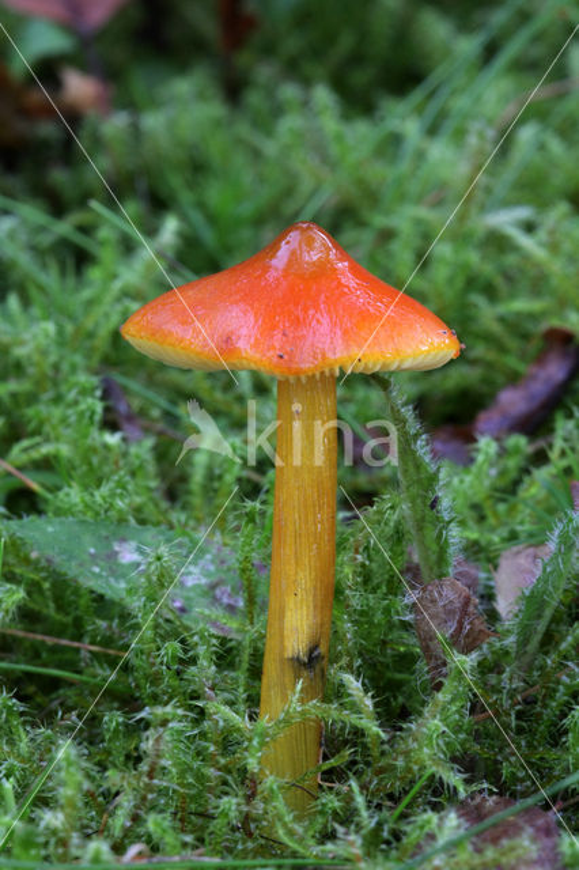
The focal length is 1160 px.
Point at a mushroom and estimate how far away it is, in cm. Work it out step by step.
Pixel: (305, 356)
Opposite edges: (292, 226), (301, 809)
Size in the image = √((301 − 292)² + (809 − 226)²) = 583 px
Actual size ≈ 7.1 cm
Distance from the camera = focal length × actual size ÷ size in the image = 1160 × 7.1 ÷ 583 = 14.1 cm
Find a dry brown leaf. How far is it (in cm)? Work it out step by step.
Pixel: (447, 621)
Opposite edges: (438, 687), (449, 577)
Size in the image = √((449 − 438)² + (687 − 577)²) = 111 px
Actual size ≈ 1.5 cm
Distance from the camera = focal length × actual size ÷ size in the image = 1160 × 1.5 ÷ 111 = 15.7 cm
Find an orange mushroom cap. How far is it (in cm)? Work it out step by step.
Pixel: (292, 317)
Opposite edges: (129, 317), (455, 336)
Size in the image = √((455 − 129)² + (336 − 317)²) = 327 px
Actual size ≈ 3.9 cm
Distance from the camera = focal length × actual size ÷ size in the image = 1160 × 3.9 ÷ 327 = 13.8 cm
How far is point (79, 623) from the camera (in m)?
0.177
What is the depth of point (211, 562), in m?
0.173
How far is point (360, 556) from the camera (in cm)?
16.5
